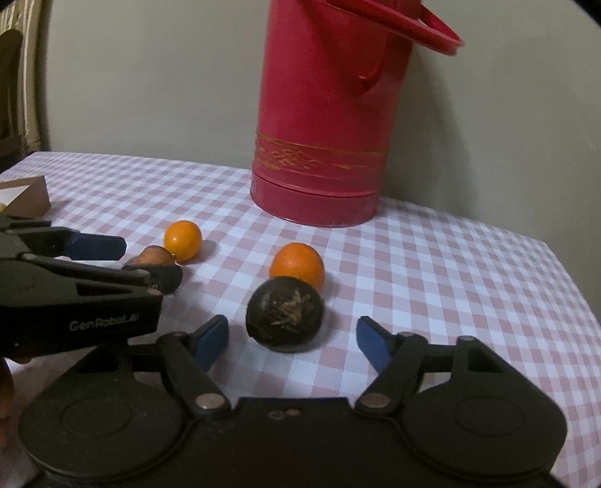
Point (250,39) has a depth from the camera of 31cm.
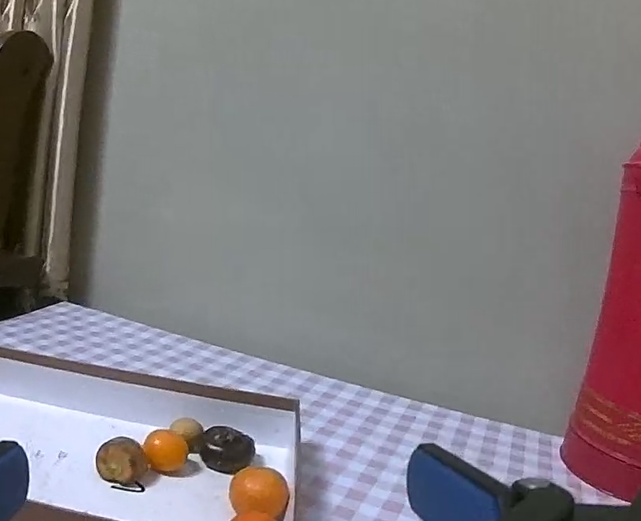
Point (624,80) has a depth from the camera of 57cm.
